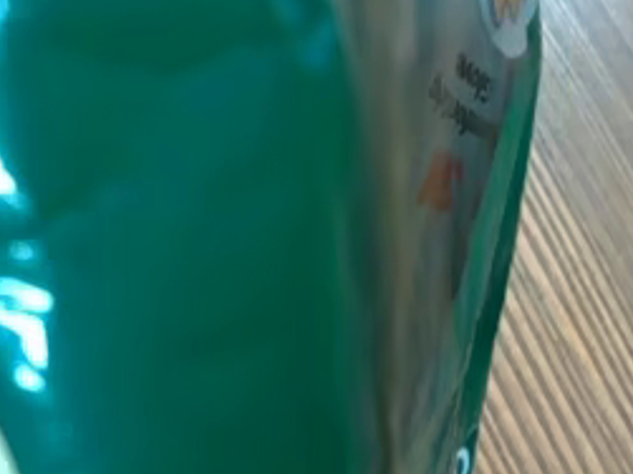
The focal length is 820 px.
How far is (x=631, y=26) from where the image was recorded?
1.276 ft

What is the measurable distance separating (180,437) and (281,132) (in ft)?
0.073

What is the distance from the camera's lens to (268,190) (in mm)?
57

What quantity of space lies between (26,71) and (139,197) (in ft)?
0.033

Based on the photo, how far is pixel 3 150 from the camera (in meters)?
0.050

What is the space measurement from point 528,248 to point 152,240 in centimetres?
35.6

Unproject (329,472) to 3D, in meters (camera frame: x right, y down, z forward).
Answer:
(0.001, 0.018, 0.063)

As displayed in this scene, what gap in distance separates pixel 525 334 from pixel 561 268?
0.035 metres

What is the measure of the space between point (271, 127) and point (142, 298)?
0.047 feet

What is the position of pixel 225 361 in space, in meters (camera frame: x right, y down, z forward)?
(-0.006, 0.009, 0.057)

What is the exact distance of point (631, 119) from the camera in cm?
38.5

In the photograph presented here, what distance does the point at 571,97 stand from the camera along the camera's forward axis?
39.3 cm

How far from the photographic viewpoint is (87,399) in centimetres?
5.4

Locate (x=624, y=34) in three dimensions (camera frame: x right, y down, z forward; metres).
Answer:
(0.146, -0.096, 0.390)

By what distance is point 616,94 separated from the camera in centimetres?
38.8

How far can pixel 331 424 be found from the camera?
6.3cm

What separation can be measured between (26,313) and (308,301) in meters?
0.020

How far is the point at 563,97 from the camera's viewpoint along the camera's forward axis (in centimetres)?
39.4
